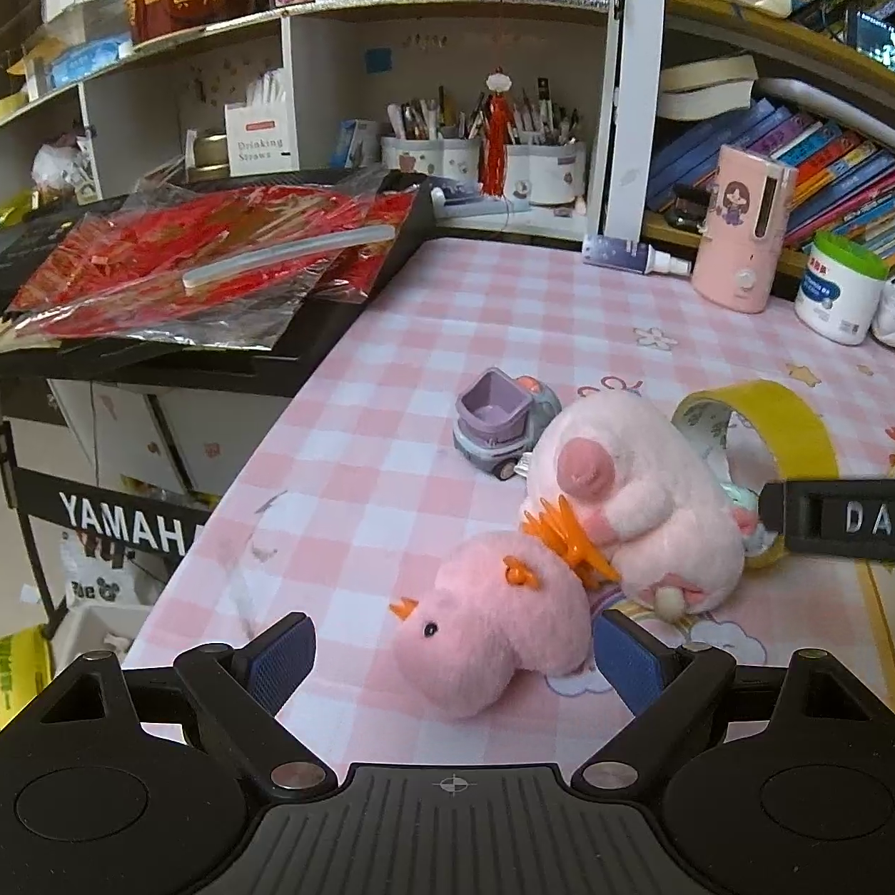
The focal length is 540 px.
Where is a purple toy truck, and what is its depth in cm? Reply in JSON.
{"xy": [502, 423], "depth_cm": 26.4}
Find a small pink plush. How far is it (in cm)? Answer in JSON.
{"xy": [491, 626], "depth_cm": 17.9}
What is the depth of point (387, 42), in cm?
61.8
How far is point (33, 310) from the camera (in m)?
0.406
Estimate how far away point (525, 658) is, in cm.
19.0
